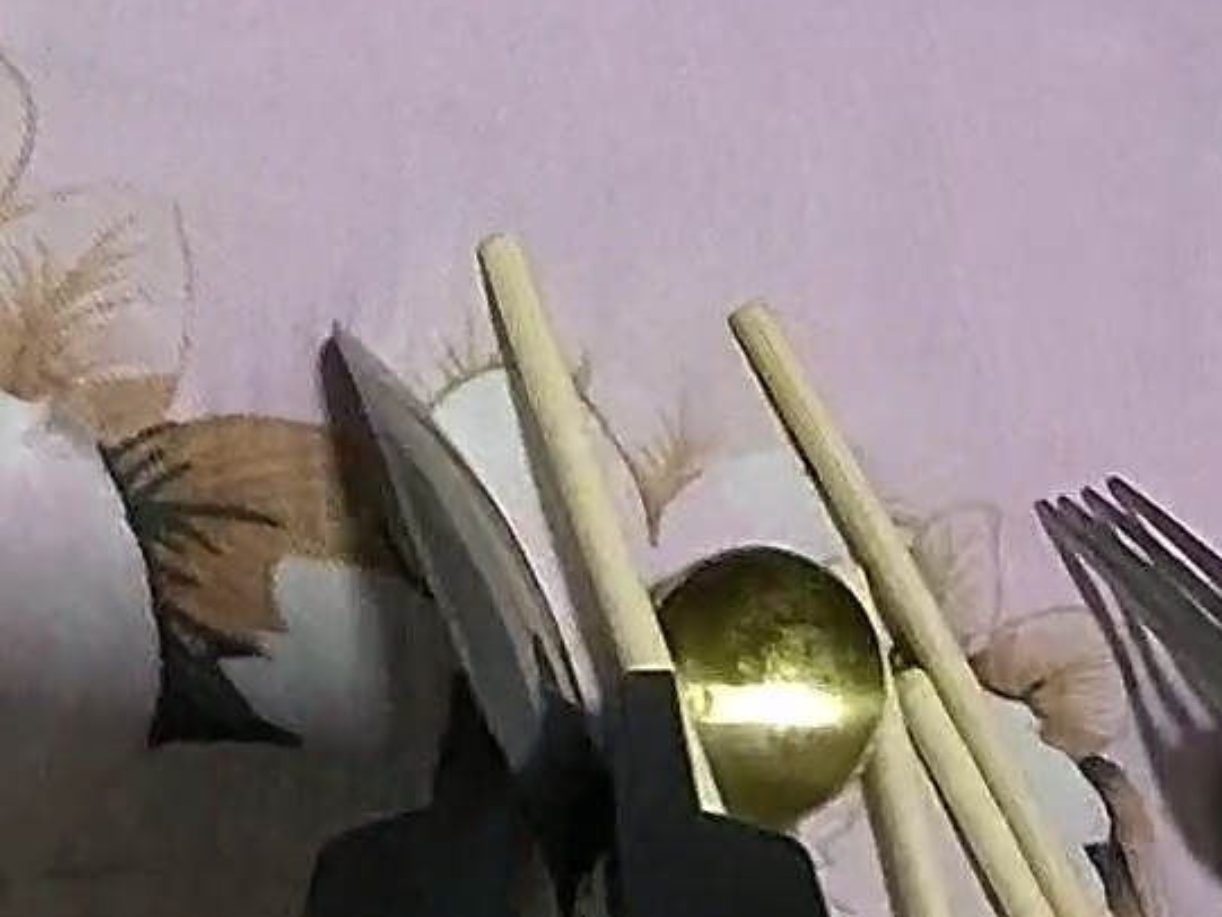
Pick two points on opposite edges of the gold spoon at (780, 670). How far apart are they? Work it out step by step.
Physical size ≈ 2.7 cm
Opposite edges: (739, 548), (825, 805)
Size in the image = √((825 - 739)² + (805 - 548)²) = 271 px
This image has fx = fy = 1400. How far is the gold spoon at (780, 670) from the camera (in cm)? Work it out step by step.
Distance = focal length · physical size / size in the image = 1400 · 2.7 / 271 = 13.9 cm
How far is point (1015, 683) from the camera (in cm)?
15.9
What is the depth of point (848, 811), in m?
0.139
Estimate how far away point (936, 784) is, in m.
0.141
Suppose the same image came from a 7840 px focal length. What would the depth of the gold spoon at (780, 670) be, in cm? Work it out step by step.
Distance = focal length · physical size / size in the image = 7840 · 2.7 / 271 = 78.1 cm
